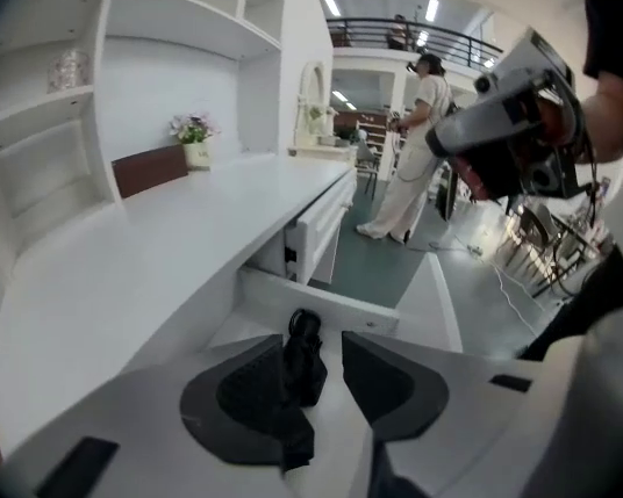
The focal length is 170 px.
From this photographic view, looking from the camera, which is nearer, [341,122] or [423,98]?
[423,98]

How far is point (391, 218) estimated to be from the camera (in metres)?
1.448

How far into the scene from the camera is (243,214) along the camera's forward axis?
23.2 cm

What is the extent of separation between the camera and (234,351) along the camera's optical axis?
0.234 feet

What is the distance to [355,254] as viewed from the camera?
144.5 centimetres

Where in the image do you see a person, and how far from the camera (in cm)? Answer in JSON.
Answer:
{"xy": [419, 143], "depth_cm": 98.5}

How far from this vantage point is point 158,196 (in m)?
0.297

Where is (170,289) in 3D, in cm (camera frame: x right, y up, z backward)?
(-11.6, -3.4, -11.9)

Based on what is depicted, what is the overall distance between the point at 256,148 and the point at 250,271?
765 mm

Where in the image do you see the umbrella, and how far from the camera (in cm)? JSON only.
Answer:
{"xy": [303, 367], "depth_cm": 20.5}

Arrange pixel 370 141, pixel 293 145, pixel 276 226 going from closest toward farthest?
pixel 276 226 → pixel 293 145 → pixel 370 141

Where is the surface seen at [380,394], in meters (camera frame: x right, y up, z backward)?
(0.033, -0.069, -0.066)

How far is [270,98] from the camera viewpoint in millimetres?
642

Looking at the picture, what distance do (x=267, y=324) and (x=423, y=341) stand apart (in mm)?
256

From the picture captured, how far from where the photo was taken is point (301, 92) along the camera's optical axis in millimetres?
1165

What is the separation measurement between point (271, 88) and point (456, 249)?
6.901 ft

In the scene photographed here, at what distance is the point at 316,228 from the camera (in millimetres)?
320

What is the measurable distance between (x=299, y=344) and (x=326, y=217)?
0.258 metres

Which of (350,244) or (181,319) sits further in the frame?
(350,244)
